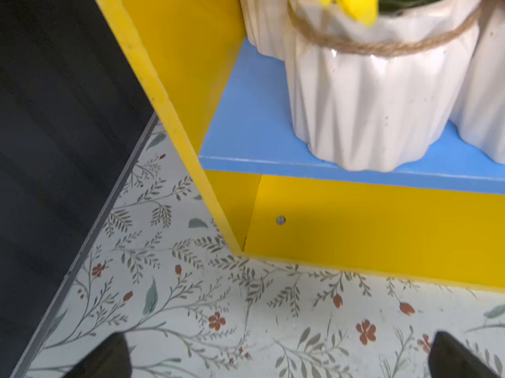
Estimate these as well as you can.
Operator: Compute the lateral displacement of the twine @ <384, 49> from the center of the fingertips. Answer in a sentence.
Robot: I need to move sideways to line up with the twine @ <384, 49>, and the move is 41 mm right.
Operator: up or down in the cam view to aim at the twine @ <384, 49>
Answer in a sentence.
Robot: In the gripper's camera frame, the direction toward the twine @ <384, 49> is up.
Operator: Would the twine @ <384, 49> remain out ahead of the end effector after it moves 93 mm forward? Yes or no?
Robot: No.
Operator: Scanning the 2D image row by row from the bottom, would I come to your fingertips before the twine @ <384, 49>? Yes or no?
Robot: Yes.
